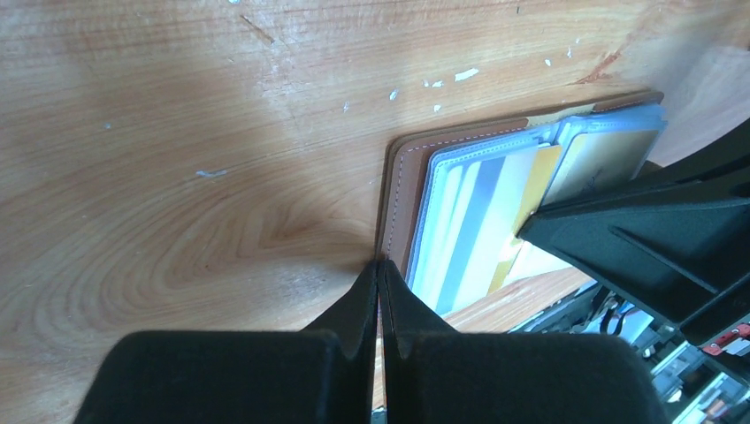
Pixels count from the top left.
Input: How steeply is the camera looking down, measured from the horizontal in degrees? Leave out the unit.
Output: 41
